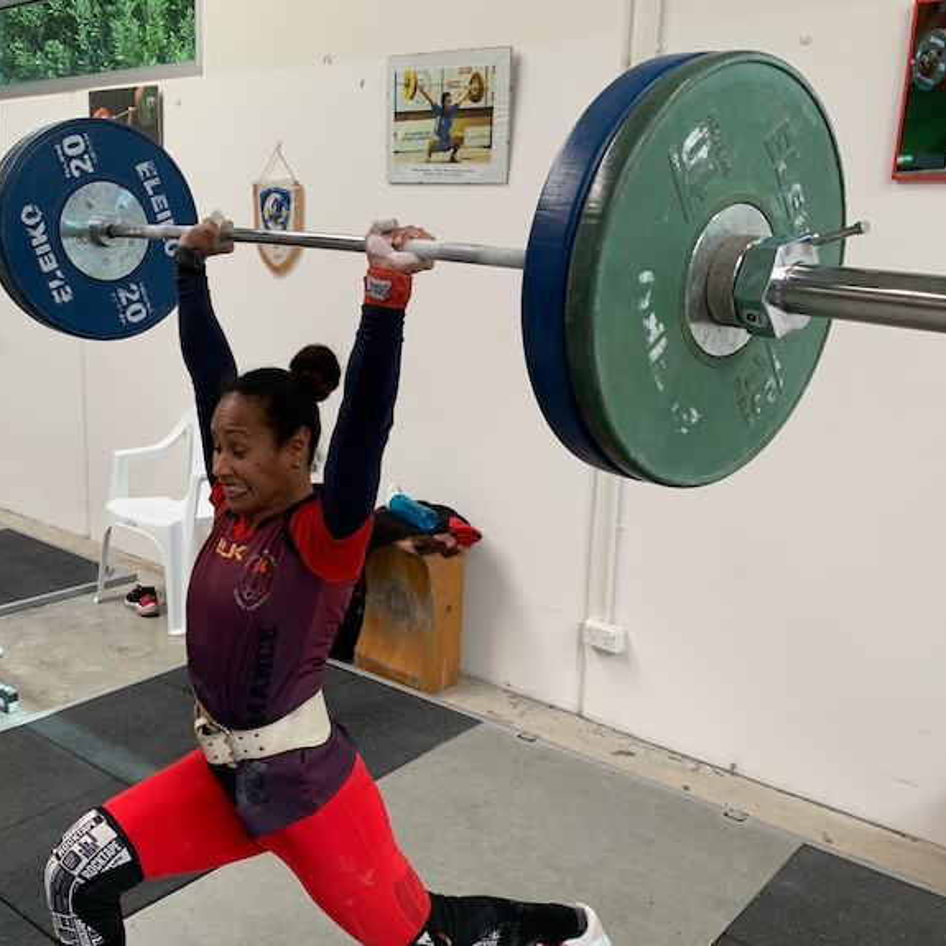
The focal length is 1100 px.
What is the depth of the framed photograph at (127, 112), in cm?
389.6
